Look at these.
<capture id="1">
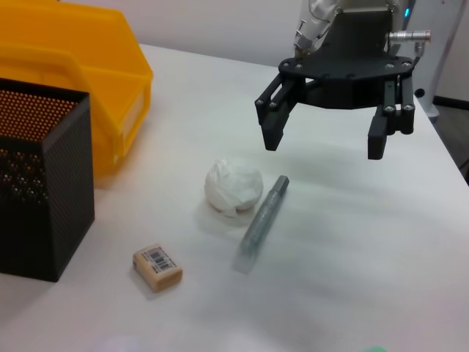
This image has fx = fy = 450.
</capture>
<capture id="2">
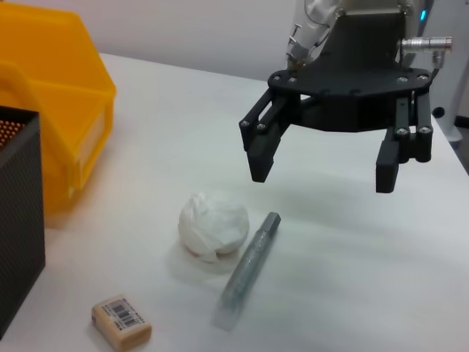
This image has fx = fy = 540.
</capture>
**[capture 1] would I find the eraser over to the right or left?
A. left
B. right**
A

